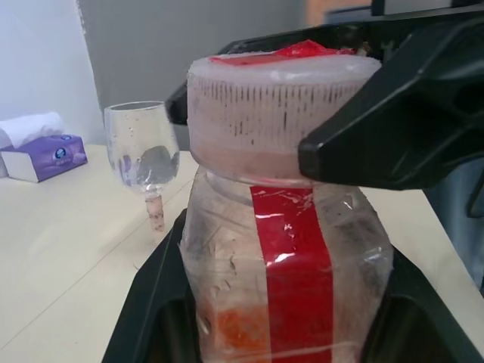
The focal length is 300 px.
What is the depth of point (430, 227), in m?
0.354
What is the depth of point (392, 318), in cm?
6.0
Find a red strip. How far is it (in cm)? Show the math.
Location: (295, 249)
Endpoints: (286, 189), (306, 348)
Size in the image = √((306 - 286)² + (348 - 189)²) = 160 px
Actual size ≈ 3.2 cm
Depth = focal length · actual size / size in the image = 300 · 3.2 / 160 = 6.0 cm
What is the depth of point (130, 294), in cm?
6.1
